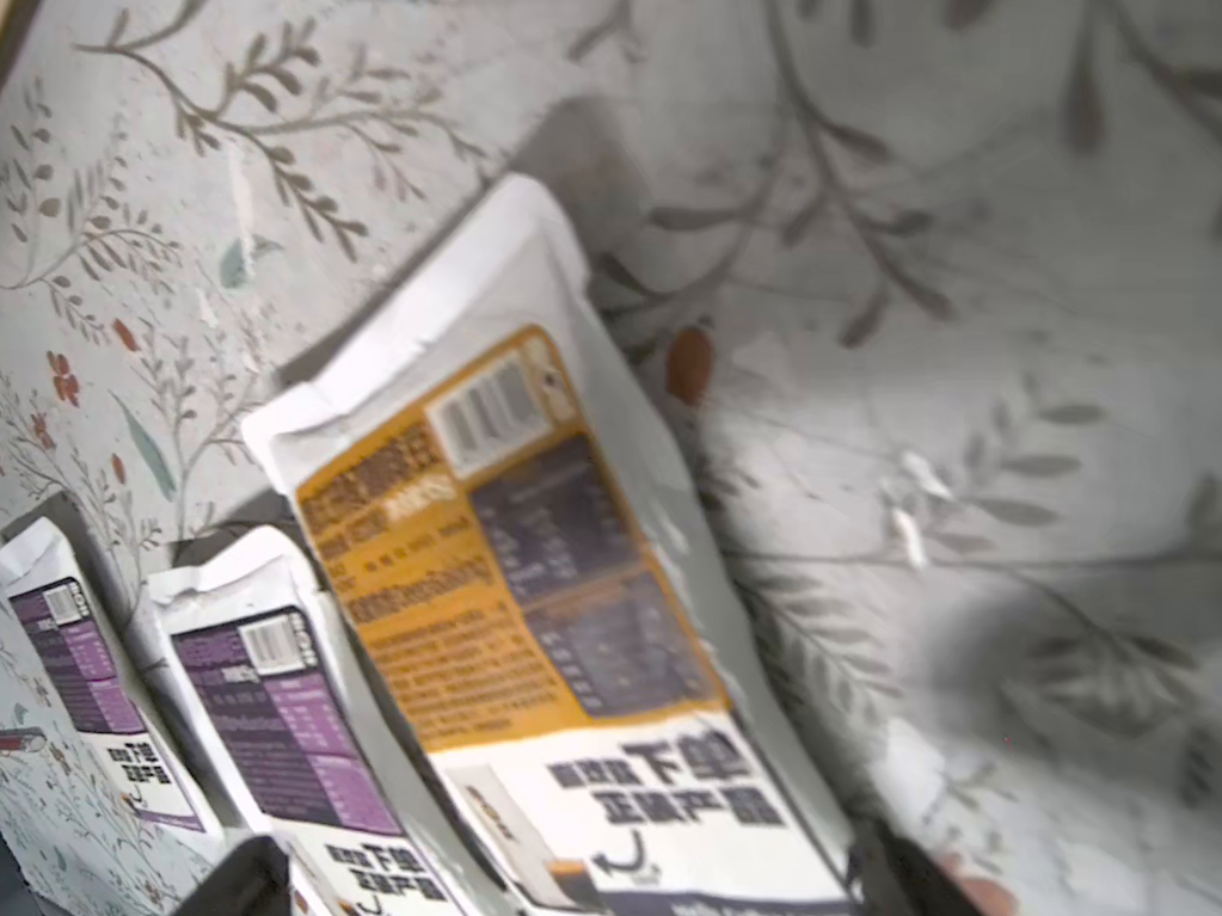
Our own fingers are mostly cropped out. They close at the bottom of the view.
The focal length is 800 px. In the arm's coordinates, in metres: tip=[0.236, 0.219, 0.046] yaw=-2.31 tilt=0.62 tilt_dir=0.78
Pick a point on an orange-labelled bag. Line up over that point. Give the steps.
Orange-labelled bag: pixel (527, 585)
Spot straight below the gripper: (699, 731)
Offset right in the picture ≈ -0.029 m
Offset up in the picture ≈ 0.013 m
Picture right, in the arm's axes = (cos(yaw), sin(yaw)) = (cos(-2.31), sin(-2.31)) = (-0.674, -0.739)
Picture up, in the arm's axes = (-sin(yaw), cos(yaw)) = (0.739, -0.674)
Move = offset right × picture right + offset up × picture up = -0.029 × (-0.674, -0.739) + 0.013 × (0.739, -0.674) = (0.029, 0.013) m
Goal = tip + move = (0.236, 0.219) + (0.029, 0.013) = (0.265, 0.232) m
Length of the move = √(0.029² + 0.013²) = 0.032 m
Lined up before the move (within 0.02 m)? 0.032 ≥ 0.02, so no
